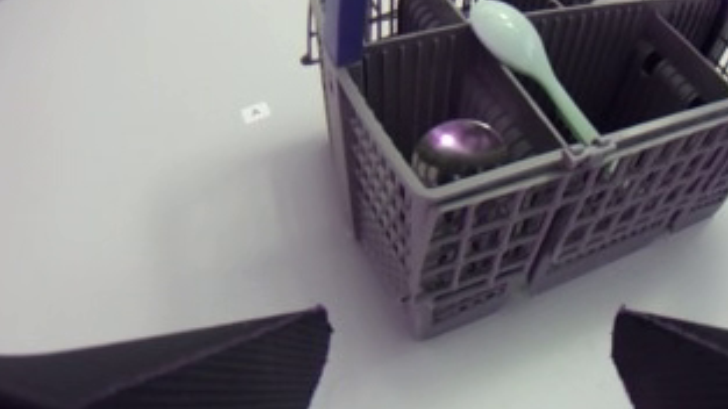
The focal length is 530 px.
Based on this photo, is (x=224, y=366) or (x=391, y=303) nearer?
(x=224, y=366)

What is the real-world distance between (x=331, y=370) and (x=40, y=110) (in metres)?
0.313

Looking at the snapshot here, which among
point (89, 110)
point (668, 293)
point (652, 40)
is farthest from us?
point (89, 110)

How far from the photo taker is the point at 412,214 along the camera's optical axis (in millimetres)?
164

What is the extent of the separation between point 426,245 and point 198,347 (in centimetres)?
10.5

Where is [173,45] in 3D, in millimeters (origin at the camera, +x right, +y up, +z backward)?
(-159, 125, -397)

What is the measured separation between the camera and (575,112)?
0.635 ft

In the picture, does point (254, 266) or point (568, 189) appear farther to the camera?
point (254, 266)

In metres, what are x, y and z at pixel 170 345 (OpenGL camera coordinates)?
(-0.029, -0.020, -0.073)

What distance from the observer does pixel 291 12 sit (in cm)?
41.2

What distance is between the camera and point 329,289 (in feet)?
0.867

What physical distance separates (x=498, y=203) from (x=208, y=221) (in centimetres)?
18.6

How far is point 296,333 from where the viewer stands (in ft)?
0.314

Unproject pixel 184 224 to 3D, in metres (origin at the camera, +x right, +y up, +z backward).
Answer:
(-0.104, -0.011, -0.292)

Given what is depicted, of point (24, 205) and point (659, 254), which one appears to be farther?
point (24, 205)

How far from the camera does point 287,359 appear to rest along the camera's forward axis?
0.303ft

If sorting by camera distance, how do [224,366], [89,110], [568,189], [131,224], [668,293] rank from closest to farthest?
1. [224,366]
2. [568,189]
3. [668,293]
4. [131,224]
5. [89,110]

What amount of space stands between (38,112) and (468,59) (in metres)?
0.343

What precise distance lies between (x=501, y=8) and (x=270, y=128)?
0.183m

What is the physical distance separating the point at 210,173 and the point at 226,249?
5.7 cm

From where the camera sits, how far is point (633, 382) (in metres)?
0.088

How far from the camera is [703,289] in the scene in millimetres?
247

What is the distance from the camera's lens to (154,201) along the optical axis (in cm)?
30.4
